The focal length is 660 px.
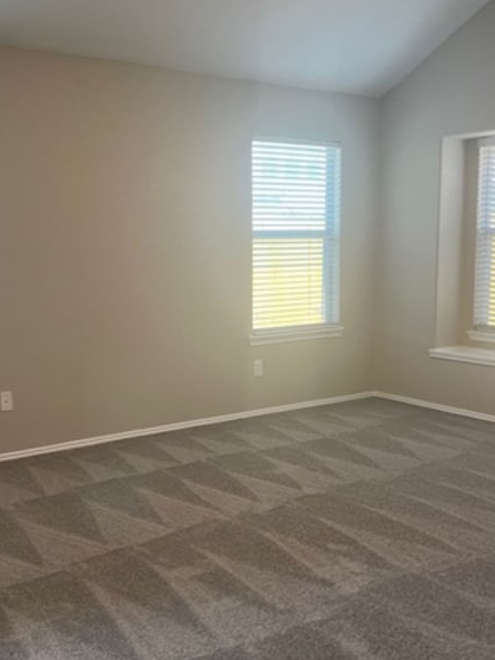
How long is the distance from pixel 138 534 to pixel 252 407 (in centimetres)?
217

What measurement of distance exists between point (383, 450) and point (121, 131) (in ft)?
8.58

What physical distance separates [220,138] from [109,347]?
1.67 m

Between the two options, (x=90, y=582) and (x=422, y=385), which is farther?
(x=422, y=385)

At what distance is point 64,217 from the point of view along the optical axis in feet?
13.1

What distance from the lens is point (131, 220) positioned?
4.27 metres

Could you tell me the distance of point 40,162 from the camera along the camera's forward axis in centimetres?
389

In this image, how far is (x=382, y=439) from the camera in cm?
445

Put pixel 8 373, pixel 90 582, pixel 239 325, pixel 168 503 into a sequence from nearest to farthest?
pixel 90 582, pixel 168 503, pixel 8 373, pixel 239 325

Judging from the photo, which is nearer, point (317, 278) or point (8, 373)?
point (8, 373)

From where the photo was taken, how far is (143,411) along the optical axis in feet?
14.7

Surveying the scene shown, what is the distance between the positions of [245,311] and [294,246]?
0.70 metres

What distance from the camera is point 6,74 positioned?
3728 millimetres

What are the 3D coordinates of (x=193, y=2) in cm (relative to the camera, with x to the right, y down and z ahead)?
(-31, -188, 378)

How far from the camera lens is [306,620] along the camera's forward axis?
2305 mm

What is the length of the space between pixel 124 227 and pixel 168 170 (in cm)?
51

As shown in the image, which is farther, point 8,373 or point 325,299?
point 325,299

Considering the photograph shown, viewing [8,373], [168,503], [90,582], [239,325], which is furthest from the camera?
[239,325]

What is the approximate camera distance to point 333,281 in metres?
5.45

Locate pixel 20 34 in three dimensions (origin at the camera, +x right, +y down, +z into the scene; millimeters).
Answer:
(-1273, -1658, 3636)

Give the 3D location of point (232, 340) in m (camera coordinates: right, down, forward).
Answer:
(-0.12, 0.08, 4.84)

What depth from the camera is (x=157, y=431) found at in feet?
14.8

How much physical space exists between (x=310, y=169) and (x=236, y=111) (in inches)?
31.9
